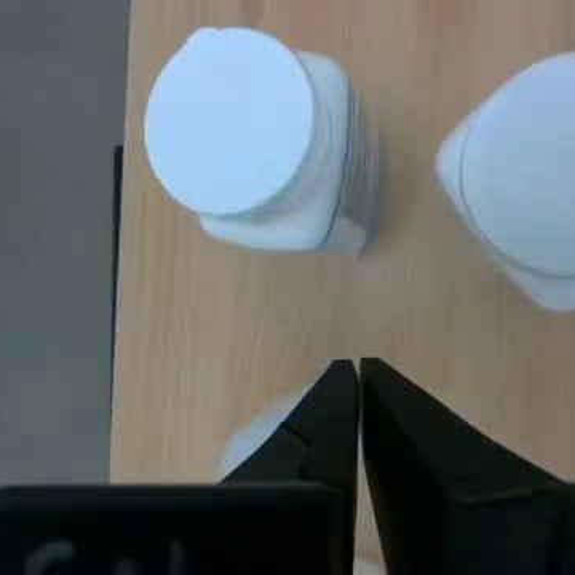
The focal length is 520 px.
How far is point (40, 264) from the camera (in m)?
1.358
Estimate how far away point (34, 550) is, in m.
0.037
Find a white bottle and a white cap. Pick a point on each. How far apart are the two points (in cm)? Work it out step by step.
White bottle: pixel (261, 141), depth ~ 10.2 cm
White cap: pixel (232, 101), depth ~ 10.3 cm
Offset across the image ~ 1.0 cm
Depth offset = 10.3 - 10.2 = 0.1 cm
Distance = sqrt(offset across the image**2 + depth offset**2) = sqrt(1.0**2 + 0.1**2) = 1.0 cm
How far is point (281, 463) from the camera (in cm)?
6.3
